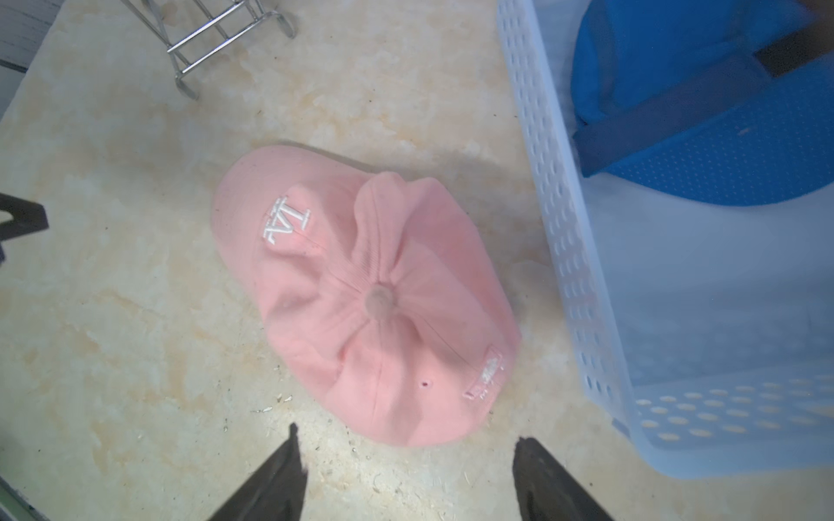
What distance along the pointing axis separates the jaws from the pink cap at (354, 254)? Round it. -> 8 cm
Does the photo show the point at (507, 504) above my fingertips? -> No
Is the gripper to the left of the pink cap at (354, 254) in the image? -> No
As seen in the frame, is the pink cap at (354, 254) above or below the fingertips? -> Above
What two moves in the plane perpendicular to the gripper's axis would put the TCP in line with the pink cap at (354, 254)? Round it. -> Left 3 cm, then up 3 cm
